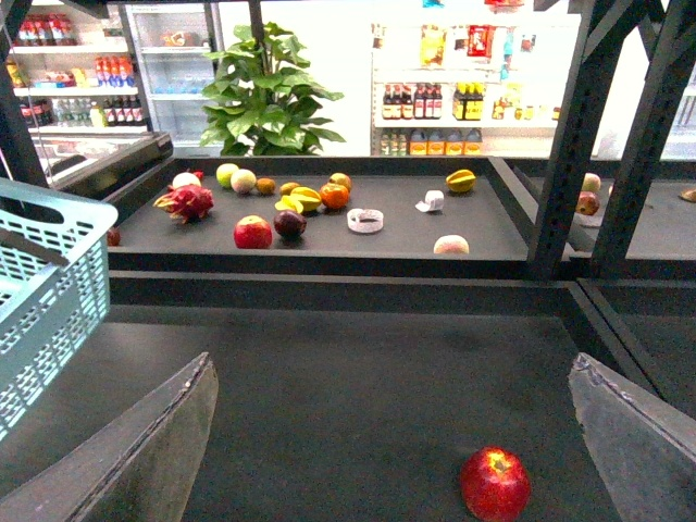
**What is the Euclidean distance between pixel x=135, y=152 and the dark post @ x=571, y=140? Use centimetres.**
I get 135.6 cm.

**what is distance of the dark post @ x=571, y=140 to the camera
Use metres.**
Maybe 0.711 m.

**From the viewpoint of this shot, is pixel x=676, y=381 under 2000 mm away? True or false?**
True.

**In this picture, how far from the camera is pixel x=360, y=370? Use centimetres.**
Approximately 71.6 cm.

